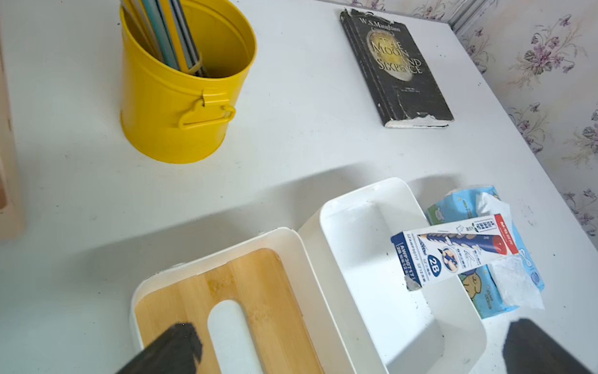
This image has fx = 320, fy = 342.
- What's the distance between the point at x=337, y=22 and the slim printed pencil carton at x=457, y=250?
A: 61.2 centimeters
B: 40.0 centimeters
C: 26.1 centimeters
- B
- What's the distance between the point at x=371, y=174 and the point at x=535, y=233?
A: 7.1 centimeters
B: 3.3 centimeters
C: 33.3 centimeters
D: 15.4 centimeters
- C
- What's the distance between the point at x=540, y=21 and the point at x=428, y=214?
A: 102.5 centimeters
B: 59.1 centimeters
- B
- What's the distance between the point at x=141, y=34 and the point at x=318, y=7?
A: 36.8 centimeters
B: 23.8 centimeters
- A
- Tell me the distance from the viewpoint to the slim printed pencil carton at x=457, y=250.
A: 17.6 centimeters
B: 31.2 centimeters
C: 9.9 centimeters
- B
